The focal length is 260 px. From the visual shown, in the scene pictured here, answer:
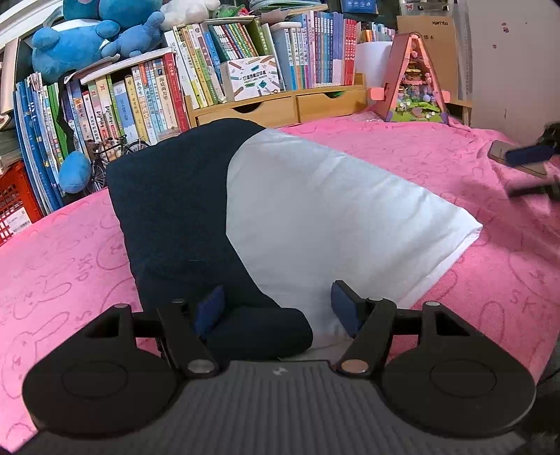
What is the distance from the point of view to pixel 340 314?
4.79 inches

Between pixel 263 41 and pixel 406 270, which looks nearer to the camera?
pixel 406 270

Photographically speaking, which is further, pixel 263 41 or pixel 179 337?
pixel 263 41

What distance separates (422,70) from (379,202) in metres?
0.53

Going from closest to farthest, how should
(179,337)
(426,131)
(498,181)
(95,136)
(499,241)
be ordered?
(179,337) < (499,241) < (498,181) < (95,136) < (426,131)

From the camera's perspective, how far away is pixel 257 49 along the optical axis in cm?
53.4

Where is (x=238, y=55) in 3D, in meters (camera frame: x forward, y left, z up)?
(0.517, 0.095, 0.404)

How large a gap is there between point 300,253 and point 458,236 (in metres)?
0.12

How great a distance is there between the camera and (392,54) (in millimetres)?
501

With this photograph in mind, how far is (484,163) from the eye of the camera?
1.047 ft

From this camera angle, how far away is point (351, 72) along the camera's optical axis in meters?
0.63

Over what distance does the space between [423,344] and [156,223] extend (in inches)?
6.84

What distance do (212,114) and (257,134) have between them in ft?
0.93

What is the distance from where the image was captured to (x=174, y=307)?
0.09 meters

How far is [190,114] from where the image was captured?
1.546 feet

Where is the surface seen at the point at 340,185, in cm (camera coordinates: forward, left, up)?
(20.3, -4.9, 3.2)

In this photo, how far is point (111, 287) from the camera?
0.19m
